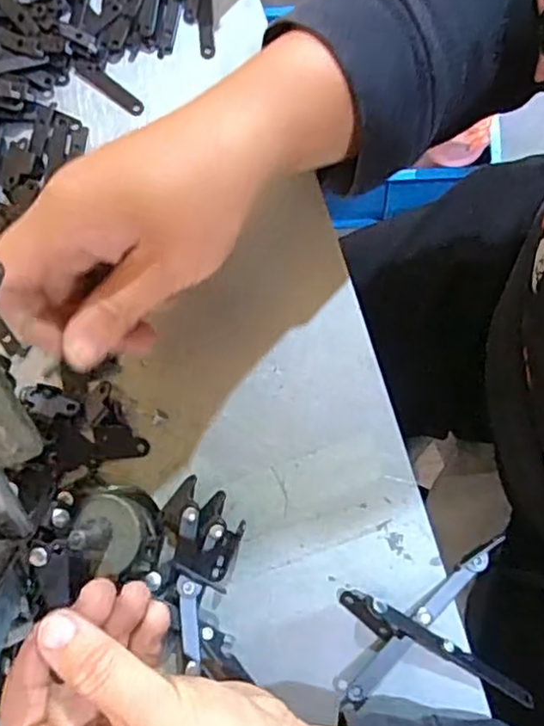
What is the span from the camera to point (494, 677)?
311mm

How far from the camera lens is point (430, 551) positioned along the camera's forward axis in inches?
12.75

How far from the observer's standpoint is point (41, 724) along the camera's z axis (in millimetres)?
259

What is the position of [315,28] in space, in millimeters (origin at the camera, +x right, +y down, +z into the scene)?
(18, -138, 276)

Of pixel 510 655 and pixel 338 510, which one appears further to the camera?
pixel 510 655

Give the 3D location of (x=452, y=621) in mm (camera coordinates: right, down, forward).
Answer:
(85, 121, 317)

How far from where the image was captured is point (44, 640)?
25.7 cm

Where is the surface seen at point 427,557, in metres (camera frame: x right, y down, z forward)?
(0.075, 0.093, 0.323)

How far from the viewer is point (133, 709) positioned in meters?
0.242

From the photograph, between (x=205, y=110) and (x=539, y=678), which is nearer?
(x=205, y=110)

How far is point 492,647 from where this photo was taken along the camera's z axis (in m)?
0.484

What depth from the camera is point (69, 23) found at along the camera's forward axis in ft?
1.276

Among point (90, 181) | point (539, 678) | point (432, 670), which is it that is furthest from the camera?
point (539, 678)

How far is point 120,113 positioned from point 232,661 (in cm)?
29.4

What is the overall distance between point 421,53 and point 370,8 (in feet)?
0.094

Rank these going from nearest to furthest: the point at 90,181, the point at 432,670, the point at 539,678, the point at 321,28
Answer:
the point at 90,181, the point at 321,28, the point at 432,670, the point at 539,678

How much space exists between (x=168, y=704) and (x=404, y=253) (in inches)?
14.08

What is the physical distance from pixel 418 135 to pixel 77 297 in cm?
17.1

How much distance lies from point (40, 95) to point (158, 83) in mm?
67

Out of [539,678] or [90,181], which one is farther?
[539,678]

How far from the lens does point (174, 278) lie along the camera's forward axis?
0.266 m

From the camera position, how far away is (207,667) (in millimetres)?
320

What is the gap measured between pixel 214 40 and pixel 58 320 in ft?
0.655
